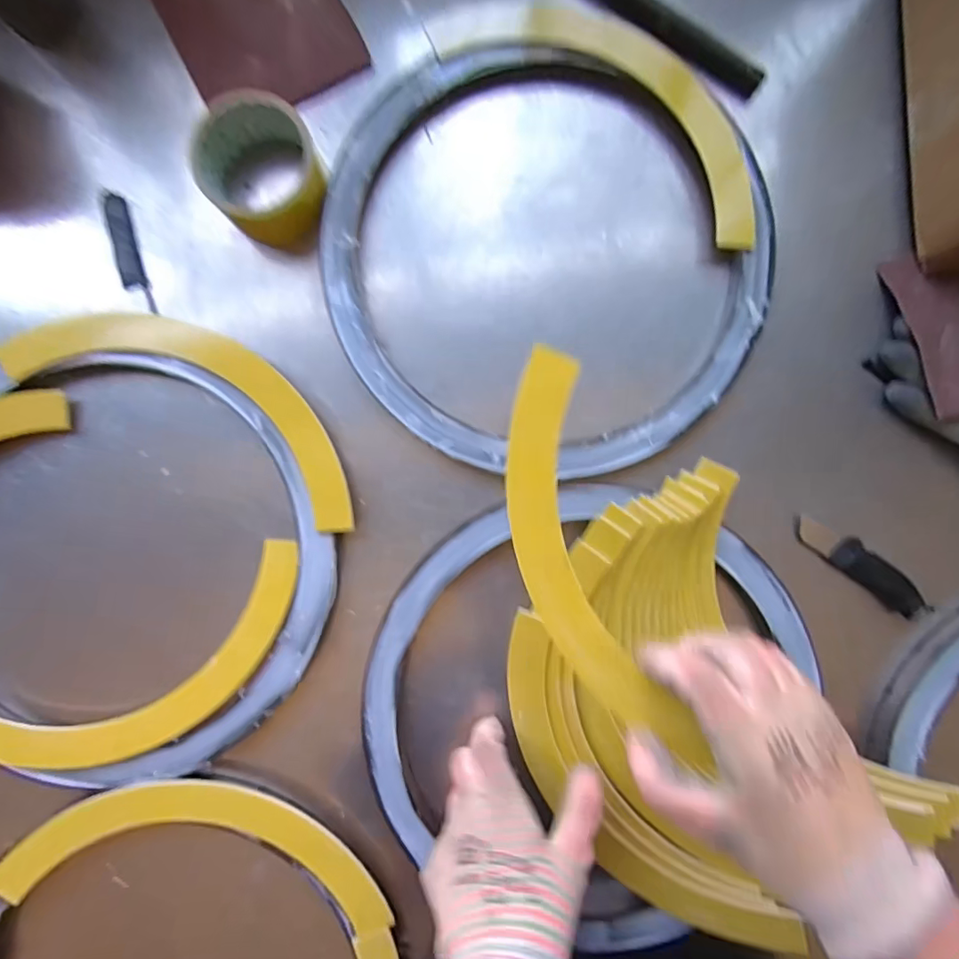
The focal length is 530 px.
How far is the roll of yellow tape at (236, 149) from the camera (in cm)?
39.2
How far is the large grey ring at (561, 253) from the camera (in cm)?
40.3
